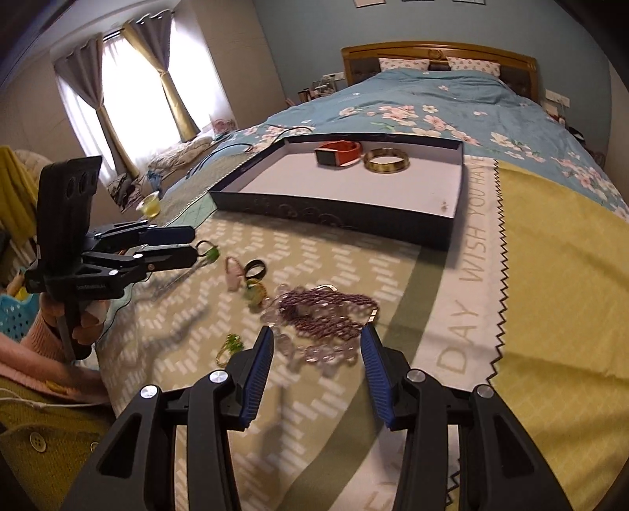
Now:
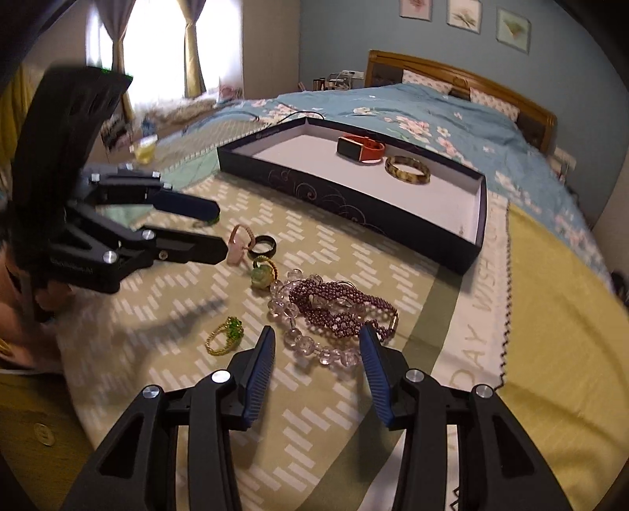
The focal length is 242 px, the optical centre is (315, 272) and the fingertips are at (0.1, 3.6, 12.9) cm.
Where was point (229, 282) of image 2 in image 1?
[230, 306]
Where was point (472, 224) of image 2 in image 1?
[455, 196]
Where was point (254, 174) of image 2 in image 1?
[243, 206]
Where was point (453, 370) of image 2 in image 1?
[438, 350]
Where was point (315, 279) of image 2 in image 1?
[299, 289]
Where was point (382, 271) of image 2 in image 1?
[362, 267]
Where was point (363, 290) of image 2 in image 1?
[343, 290]
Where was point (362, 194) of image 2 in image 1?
[334, 201]
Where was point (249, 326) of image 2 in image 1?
[248, 339]
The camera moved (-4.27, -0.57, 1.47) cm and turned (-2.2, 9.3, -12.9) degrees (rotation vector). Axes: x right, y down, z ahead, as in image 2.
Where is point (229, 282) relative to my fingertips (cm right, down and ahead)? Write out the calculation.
In image 1: (230, 306)
Lens distortion: small
Corrected for the turn = (230, 306) rotated by (2.2, -9.3, 12.9) degrees = (178, 273)
Disparity in x = 178 - 229 = -51 px
Pixels from centre = 178 - 315 = -137 px
Depth = (focal length * move right - pixels from centre * move ahead) / disparity = (242 * (-4.27) - (-137) * 1.47) / (-51) = (-1033.34 - (-201.39)) / (-51) = -831.95 / (-51) = 16.3 cm
Right of the camera ≈ -6.1 cm
Down from the camera ≈ 0.8 cm
Offset = (right, down, depth) - fingertips = (-6.1, 0.8, 16.3) - (0.1, 3.6, 12.9) = (-6.2, -2.8, 3.4) cm
Between the fingers? no
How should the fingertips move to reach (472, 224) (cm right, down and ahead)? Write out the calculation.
In image 1: (455, 196)
Lens distortion: too large to triangulate
Depth by eye ≈ 21.6 cm
Right of the camera ≈ 16.8 cm
Down from the camera ≈ -5.1 cm
Offset = (right, down, depth) - fingertips = (16.8, -5.1, 21.6) - (0.1, 3.6, 12.9) = (16.7, -8.7, 8.7) cm
Between the fingers? no
